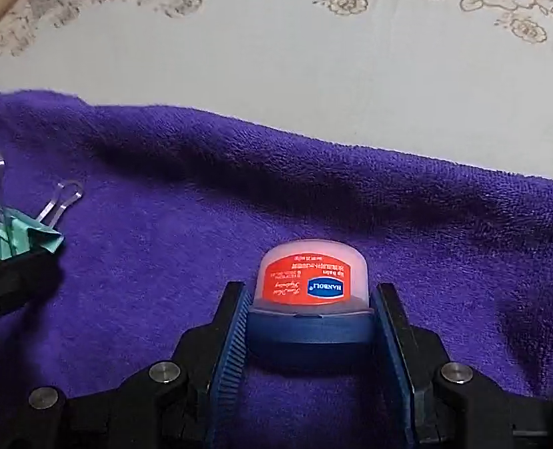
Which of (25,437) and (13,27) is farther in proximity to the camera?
(13,27)

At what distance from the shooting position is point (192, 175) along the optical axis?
0.151 m

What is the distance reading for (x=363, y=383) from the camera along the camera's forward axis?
121mm

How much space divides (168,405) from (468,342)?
0.096 metres

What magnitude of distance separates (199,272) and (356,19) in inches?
6.45

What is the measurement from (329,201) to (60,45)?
24.5 centimetres

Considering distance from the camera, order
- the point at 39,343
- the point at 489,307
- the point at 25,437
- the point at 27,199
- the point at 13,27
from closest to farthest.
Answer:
the point at 25,437
the point at 489,307
the point at 39,343
the point at 27,199
the point at 13,27

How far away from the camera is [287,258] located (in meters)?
0.117

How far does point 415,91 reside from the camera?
17.9 centimetres

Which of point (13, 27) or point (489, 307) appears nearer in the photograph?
point (489, 307)

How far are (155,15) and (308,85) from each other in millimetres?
134

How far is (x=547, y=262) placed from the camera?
11.0 cm

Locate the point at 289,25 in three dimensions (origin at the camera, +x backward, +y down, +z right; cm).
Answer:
(-21.5, -11.3, 0.6)

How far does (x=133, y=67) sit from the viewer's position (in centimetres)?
22.0

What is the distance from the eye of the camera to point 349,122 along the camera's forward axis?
17.6 cm

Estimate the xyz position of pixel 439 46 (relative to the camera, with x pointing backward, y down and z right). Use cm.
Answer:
(-19.1, -9.4, 8.6)

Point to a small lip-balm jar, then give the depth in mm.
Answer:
(311,293), 109 mm

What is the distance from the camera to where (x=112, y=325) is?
0.469 feet

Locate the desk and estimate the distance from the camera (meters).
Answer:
[369,56], 0.194 meters
